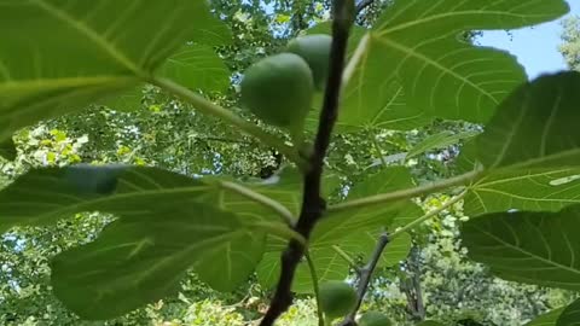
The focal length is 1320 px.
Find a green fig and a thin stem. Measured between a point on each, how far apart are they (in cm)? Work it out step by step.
Green fig: at (279, 91), depth ≈ 67.8 cm
Thin stem: at (228, 117), depth ≈ 68.1 cm
Gap across the image ≈ 3.0 cm
Depth gap = 68.1 - 67.8 = 0.3 cm
Straight-line distance = √(gap across the image² + depth gap²) = √(3.0² + 0.3²) = 3.0 cm
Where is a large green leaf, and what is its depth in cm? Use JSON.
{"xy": [155, 258], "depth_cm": 73.0}
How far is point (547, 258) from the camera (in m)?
0.88
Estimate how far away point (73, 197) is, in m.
0.72
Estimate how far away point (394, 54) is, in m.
0.82
